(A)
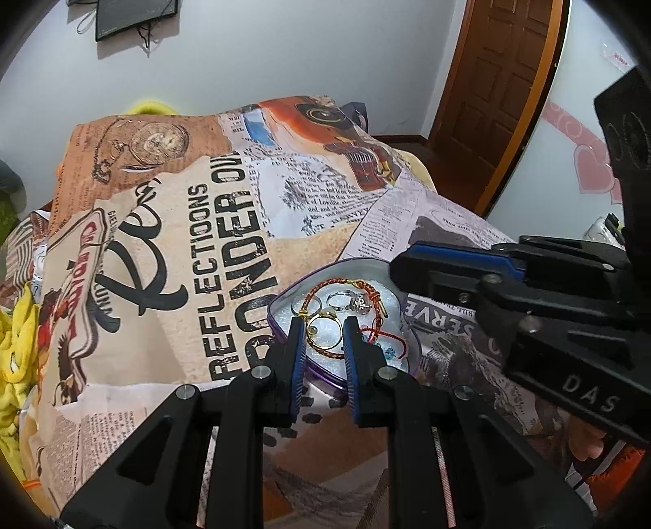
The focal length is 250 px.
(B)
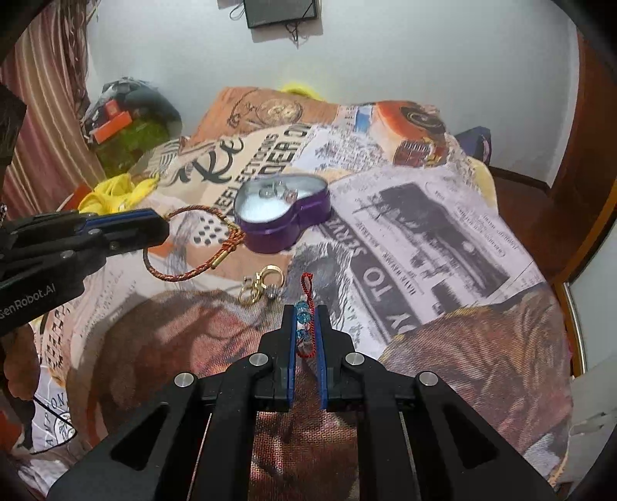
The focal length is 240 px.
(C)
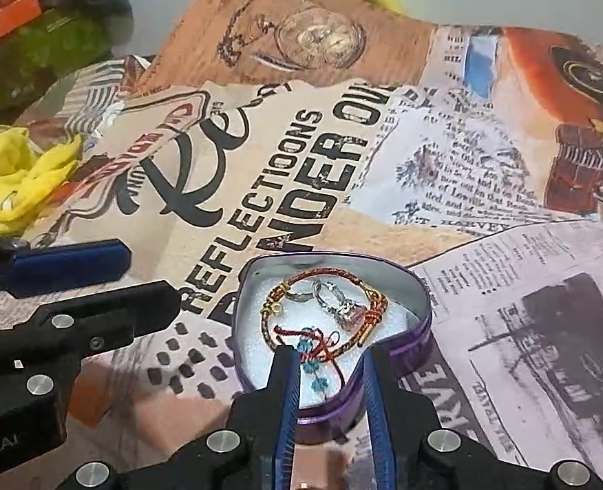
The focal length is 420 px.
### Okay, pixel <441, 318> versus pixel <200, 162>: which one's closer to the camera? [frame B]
Pixel <441, 318>.

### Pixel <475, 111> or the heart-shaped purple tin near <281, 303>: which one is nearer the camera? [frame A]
The heart-shaped purple tin near <281, 303>.

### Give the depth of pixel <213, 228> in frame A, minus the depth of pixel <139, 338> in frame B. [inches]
3.1 inches.

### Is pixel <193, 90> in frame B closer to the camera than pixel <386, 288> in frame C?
No.

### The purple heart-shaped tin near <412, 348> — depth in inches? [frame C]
7.6 inches.

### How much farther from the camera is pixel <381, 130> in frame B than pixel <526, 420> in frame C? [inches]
14.6 inches.

